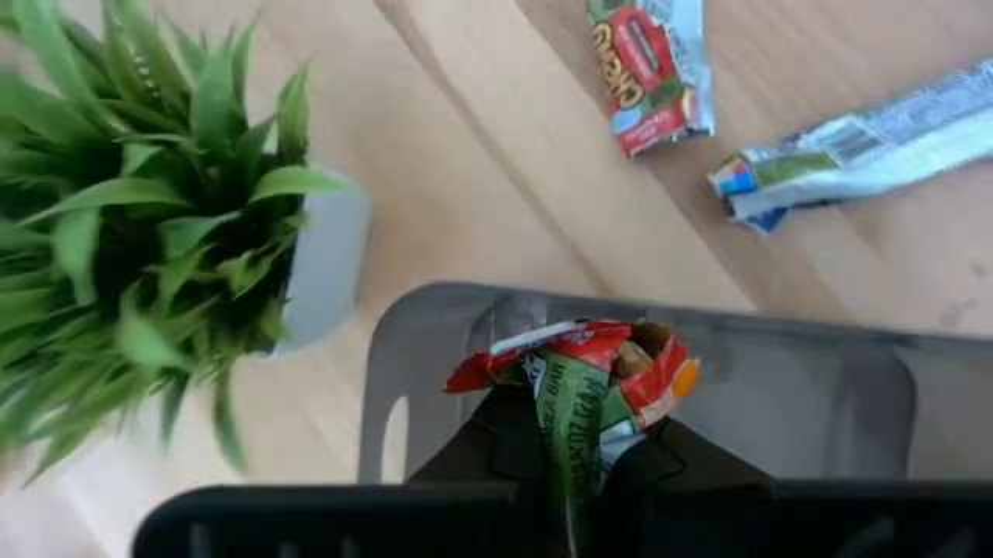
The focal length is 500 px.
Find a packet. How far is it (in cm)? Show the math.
Position in the image: (646, 30)
Edge pixels: (604, 79), (709, 65)
Span in pixels = √((709 − 604)² + (79 − 65)²) = 106 px
Real span ≈ 3.8 cm
Depth = focal length × real span / span in pixels = 500 × 3.8 / 106 = 17.9 cm
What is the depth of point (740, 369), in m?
0.20
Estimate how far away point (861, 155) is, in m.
0.17
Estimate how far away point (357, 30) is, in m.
0.23
